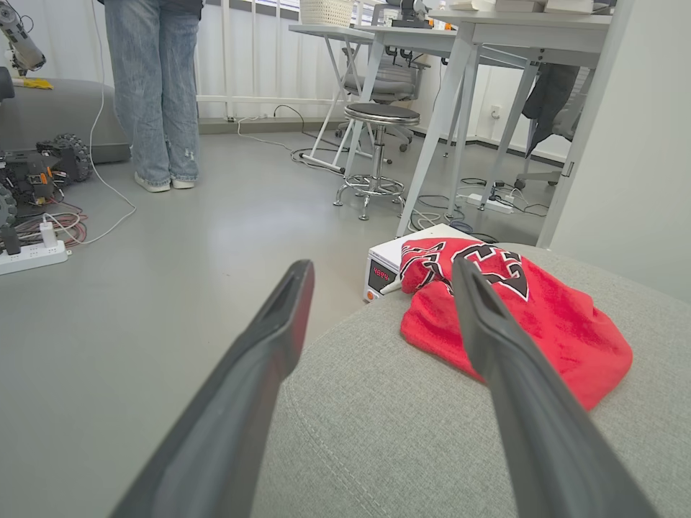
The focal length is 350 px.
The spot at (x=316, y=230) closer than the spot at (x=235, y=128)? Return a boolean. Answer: true
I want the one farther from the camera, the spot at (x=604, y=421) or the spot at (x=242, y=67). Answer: spot at (x=242, y=67)
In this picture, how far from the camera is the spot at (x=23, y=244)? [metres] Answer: 1.06
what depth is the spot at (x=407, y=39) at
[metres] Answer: 1.40
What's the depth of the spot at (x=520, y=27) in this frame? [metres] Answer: 0.86
